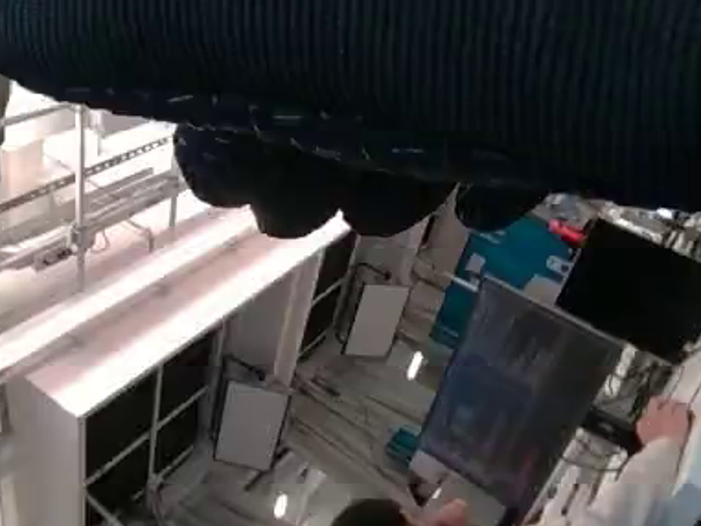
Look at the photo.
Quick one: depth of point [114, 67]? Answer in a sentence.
Relative to the camera, point [114, 67] sits at a depth of 7.8 cm.
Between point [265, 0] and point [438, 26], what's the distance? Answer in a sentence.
A string stretched from point [265, 0] to point [438, 26] would measure 1.6 cm.
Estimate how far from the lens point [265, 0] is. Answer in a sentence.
The camera sees point [265, 0] at a depth of 6.8 cm.
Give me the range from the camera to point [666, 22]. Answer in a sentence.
Along the camera's viewing axis, point [666, 22] is 5.7 cm out.
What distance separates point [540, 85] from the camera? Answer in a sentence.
The distance from the camera to point [540, 85] is 6.2 cm.
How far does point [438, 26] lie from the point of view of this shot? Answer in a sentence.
Seen from the camera, point [438, 26] lies at a depth of 6.3 cm.
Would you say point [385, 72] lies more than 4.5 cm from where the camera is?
Yes.
